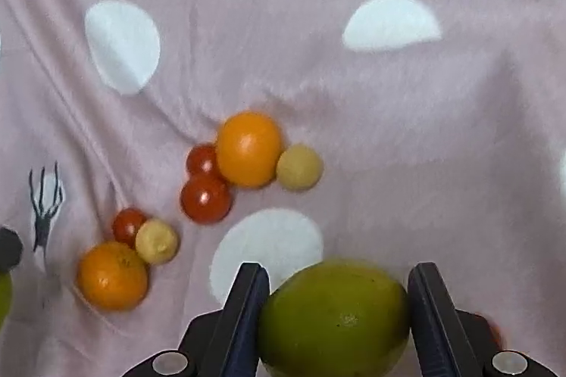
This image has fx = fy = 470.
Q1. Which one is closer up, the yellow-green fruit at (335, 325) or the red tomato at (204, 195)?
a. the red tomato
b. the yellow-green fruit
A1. b

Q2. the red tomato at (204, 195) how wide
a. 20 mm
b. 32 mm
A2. b

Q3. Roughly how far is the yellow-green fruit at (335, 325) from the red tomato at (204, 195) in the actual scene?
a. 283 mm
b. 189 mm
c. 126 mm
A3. b

